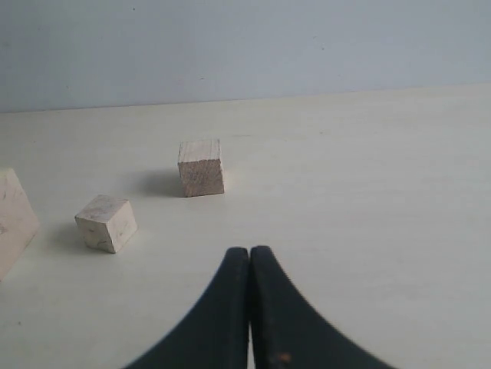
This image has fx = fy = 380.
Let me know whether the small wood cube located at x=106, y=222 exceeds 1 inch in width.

Yes.

